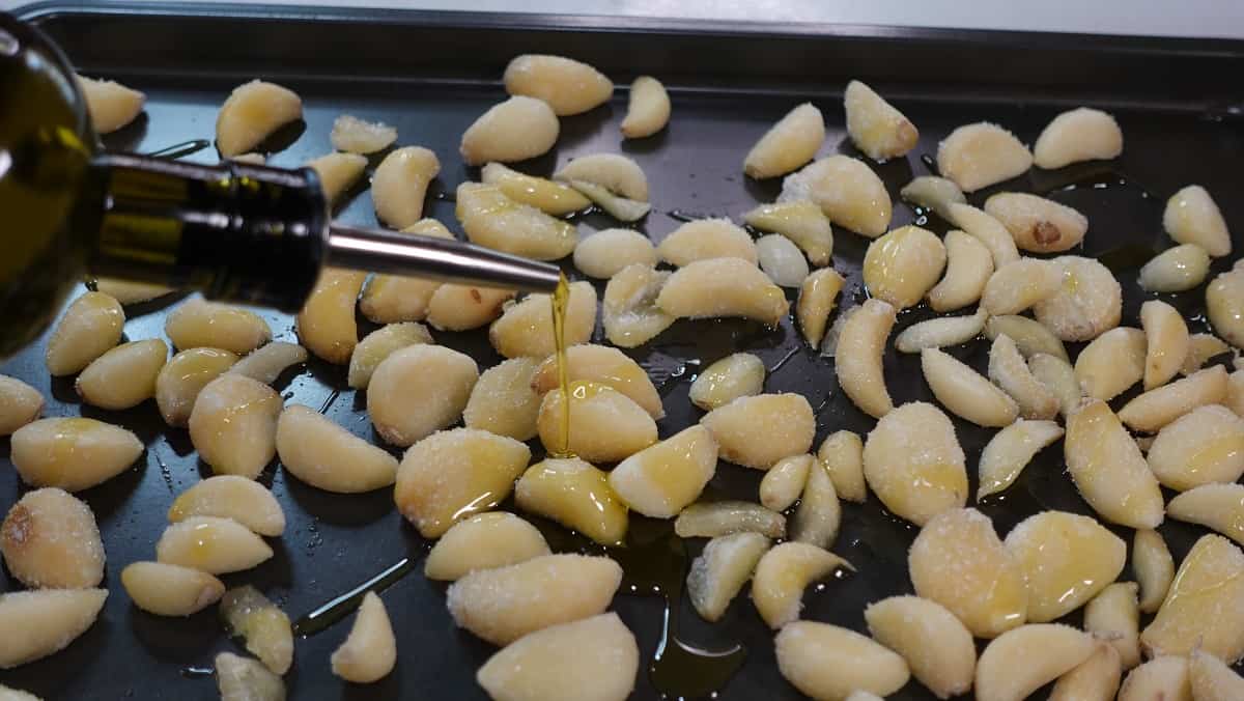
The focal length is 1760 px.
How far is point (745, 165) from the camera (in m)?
0.407
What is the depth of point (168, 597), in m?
0.312
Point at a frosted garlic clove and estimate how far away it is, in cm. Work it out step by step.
Pixel: (533, 595)
Edge pixels: (449, 612), (621, 577)
Size in the image = √((621 − 449)² + (612 − 577)²) = 176 px
Actual size ≈ 3.1 cm
Depth = focal length × actual size / size in the image = 1760 × 3.1 / 176 = 31.0 cm
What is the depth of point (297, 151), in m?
0.411
